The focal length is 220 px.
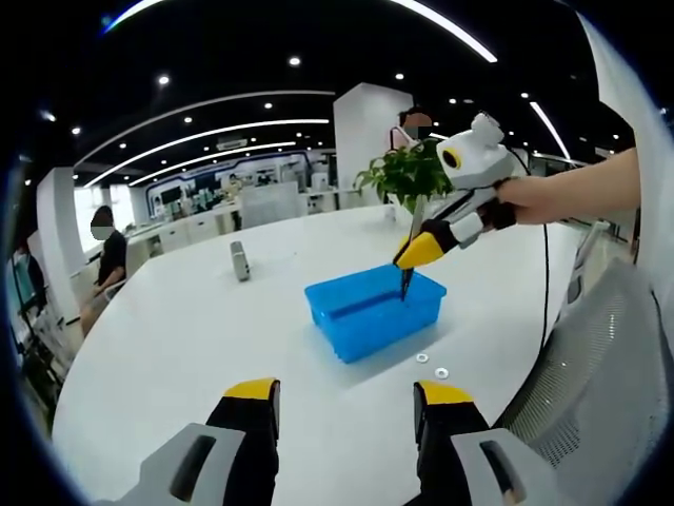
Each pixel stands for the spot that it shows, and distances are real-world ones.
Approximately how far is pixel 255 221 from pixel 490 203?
165.7 centimetres

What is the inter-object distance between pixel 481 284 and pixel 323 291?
0.31 meters

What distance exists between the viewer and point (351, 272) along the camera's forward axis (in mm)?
484

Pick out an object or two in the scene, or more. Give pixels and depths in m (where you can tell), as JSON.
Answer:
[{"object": "tweezers", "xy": [408, 278], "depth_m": 0.239}, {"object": "container", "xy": [363, 317]}]

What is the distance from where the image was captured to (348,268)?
50.3 cm

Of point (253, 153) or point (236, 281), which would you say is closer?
point (236, 281)

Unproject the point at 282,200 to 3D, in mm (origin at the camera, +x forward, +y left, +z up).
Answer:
(1640, 532, 585)

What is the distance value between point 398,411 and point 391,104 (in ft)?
12.35

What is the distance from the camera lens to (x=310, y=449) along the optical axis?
0.498 ft

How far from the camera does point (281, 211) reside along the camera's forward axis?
164.9cm

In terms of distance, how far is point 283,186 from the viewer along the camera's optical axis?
5.333 ft

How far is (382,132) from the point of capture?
2.81 meters

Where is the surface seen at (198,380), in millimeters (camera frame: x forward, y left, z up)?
(216, 197, -137)

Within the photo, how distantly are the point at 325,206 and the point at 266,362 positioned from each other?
376.8cm

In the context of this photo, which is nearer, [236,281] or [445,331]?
[445,331]

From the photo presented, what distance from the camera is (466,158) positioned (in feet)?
0.61

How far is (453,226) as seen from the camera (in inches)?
7.73

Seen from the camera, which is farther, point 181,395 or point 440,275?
point 440,275
